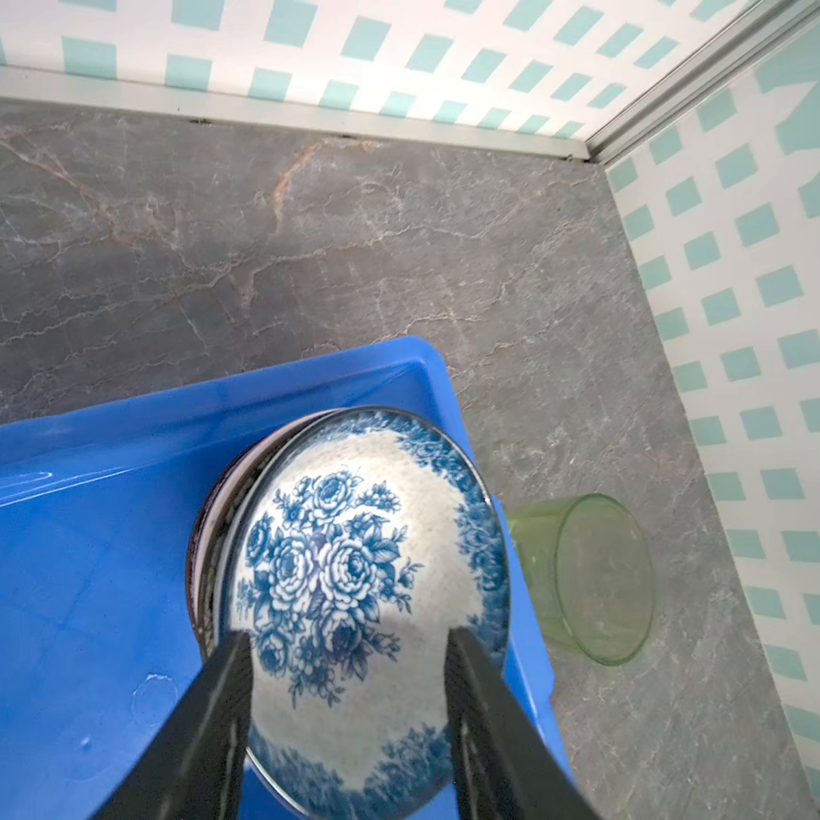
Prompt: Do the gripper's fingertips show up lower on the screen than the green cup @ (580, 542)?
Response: Yes.

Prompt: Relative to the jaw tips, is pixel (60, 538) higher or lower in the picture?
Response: Higher.

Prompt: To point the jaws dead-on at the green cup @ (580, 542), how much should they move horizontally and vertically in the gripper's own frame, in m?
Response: Right 0.130m; down 0.090m.

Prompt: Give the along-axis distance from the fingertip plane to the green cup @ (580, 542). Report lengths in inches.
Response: 5.0in.

